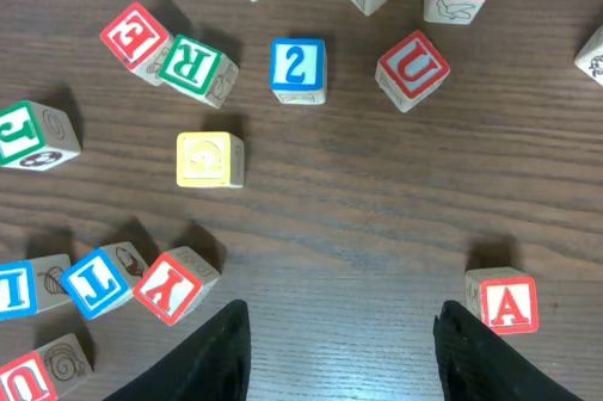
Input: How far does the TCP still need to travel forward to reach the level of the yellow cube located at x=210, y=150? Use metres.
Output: 0.131 metres
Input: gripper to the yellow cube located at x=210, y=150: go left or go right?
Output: left
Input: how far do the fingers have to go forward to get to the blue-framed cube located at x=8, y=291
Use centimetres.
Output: 9.6 centimetres
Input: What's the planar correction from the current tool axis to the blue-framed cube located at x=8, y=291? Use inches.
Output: left by 7.3 inches and down by 3.0 inches
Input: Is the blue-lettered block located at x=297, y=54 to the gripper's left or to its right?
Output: left
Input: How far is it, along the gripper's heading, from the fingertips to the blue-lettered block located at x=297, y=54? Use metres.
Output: 0.157 metres
